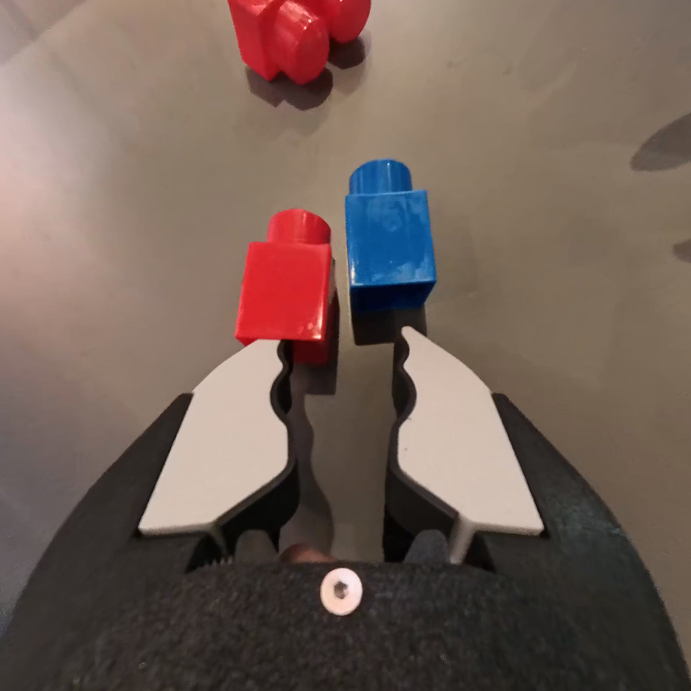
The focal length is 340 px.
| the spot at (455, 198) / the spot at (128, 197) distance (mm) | 160 |
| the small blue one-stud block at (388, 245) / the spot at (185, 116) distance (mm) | 140 |
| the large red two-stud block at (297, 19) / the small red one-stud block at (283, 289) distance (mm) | 130 |
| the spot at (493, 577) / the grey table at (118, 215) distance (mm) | 204 |
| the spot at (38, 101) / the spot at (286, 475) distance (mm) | 247 |
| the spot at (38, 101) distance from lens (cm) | 18.6 |
